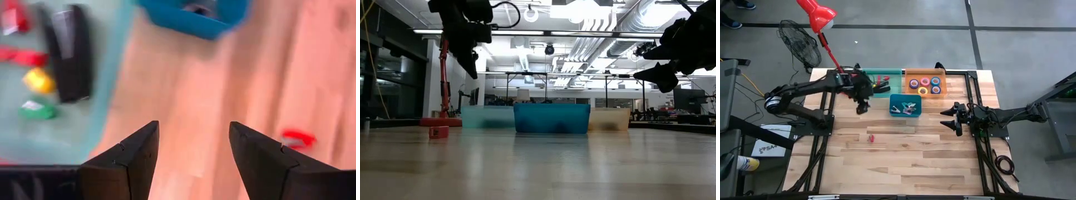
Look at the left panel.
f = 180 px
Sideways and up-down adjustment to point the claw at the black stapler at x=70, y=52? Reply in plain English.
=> Move 5.5 inches left and 1.5 inches up to align with the black stapler at x=70, y=52.
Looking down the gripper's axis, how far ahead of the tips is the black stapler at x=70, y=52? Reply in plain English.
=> 4.9 inches.
